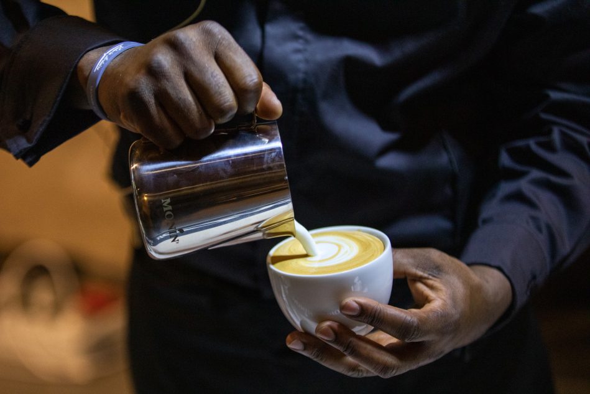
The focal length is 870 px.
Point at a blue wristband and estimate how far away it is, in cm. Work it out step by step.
Location: (99, 72)
Endpoints: (90, 106), (119, 42)
Apparent span = √((119 − 90)² + (106 − 42)²) = 70 px
Real span ≈ 5.6 cm
Depth = focal length × real span / apparent span = 870 × 5.6 / 70 = 69.6 cm
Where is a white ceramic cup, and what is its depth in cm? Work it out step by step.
Location: (332, 287)
Endpoints: (279, 304), (392, 268)
Apparent span = √((392 − 279)² + (304 − 268)²) = 119 px
Real span ≈ 9.5 cm
Depth = focal length × real span / apparent span = 870 × 9.5 / 119 = 69.5 cm
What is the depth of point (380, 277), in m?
0.705
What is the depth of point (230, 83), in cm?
63.9
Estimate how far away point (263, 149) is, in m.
0.678
